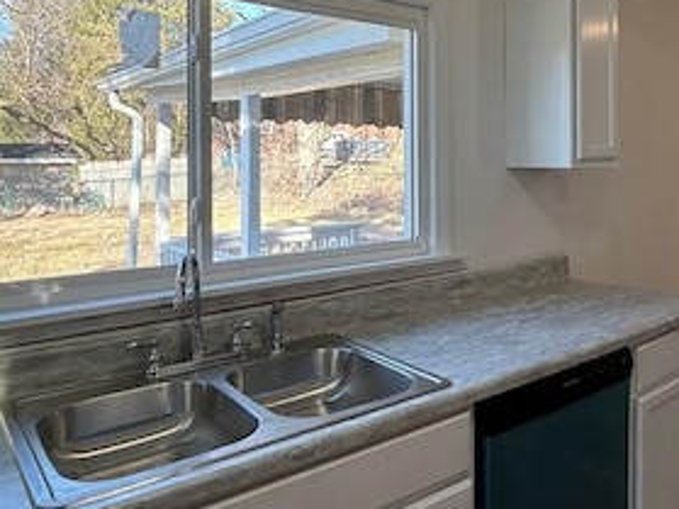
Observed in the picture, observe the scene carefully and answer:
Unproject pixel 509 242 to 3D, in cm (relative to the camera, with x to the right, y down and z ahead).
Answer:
(71, -6, 248)

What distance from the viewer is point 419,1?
2.11 metres

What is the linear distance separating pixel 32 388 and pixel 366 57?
4.57 ft

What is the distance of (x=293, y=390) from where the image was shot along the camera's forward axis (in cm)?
187

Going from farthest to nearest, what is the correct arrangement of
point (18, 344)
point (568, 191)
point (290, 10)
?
1. point (568, 191)
2. point (290, 10)
3. point (18, 344)

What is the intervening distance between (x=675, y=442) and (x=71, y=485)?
1.86 metres

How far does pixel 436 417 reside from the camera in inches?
58.4

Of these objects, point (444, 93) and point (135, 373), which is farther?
point (444, 93)

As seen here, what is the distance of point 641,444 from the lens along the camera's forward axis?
1976 millimetres

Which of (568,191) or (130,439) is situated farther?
(568,191)

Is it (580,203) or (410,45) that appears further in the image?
(580,203)

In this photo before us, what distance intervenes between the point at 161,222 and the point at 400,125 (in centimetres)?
91

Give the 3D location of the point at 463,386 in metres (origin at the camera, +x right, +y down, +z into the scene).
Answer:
(0.31, 0.31, 1.53)

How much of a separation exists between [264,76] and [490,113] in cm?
93

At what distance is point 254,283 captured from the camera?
193cm

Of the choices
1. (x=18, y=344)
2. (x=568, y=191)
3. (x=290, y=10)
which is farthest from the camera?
(x=568, y=191)

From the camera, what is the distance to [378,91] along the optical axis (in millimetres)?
2192

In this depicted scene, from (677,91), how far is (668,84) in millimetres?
107

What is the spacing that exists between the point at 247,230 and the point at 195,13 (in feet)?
2.18

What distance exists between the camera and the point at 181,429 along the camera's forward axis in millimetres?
1699

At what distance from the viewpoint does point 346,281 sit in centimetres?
207

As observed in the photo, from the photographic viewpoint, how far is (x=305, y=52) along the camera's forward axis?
6.66ft

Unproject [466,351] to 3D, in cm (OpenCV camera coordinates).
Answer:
(37, 26, 178)
